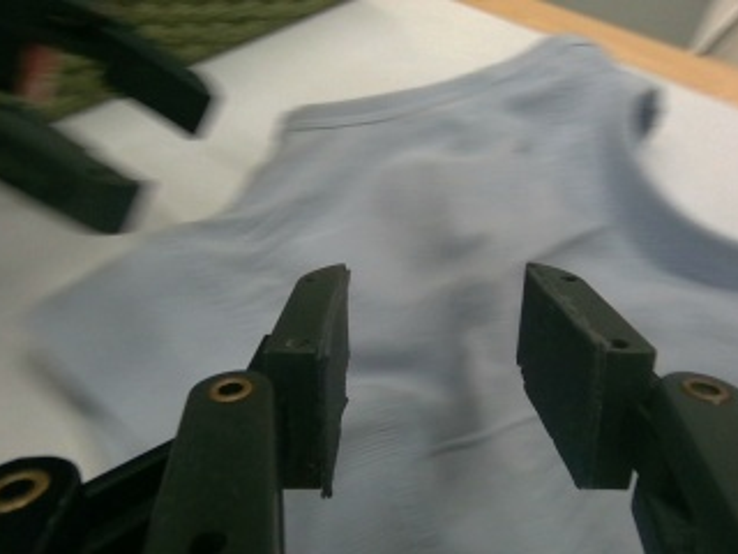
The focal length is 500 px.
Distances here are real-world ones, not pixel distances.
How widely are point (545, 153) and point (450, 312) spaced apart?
0.11 meters

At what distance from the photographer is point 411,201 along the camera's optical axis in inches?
9.28

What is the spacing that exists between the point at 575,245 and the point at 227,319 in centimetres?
15.6

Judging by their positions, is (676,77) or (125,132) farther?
(676,77)

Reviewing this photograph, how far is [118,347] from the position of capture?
0.20 metres

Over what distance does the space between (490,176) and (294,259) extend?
0.11m

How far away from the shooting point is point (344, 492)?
16.5 centimetres

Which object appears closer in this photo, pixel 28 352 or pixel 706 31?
pixel 28 352

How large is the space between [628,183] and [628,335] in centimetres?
19.2

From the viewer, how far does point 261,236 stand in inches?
8.97

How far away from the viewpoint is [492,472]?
6.59 inches

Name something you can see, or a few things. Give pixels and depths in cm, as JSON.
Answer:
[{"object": "fabric", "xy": [455, 208], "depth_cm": 23.3}]

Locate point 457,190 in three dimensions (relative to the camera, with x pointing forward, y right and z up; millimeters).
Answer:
(240, 43, 42)

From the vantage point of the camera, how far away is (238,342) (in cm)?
19.8

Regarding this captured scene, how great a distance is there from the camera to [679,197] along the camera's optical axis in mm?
250

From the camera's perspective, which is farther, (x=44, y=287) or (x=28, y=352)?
(x=44, y=287)

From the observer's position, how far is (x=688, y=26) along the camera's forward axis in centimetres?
137.9

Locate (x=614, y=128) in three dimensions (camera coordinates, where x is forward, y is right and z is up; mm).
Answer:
(252, 127, 77)
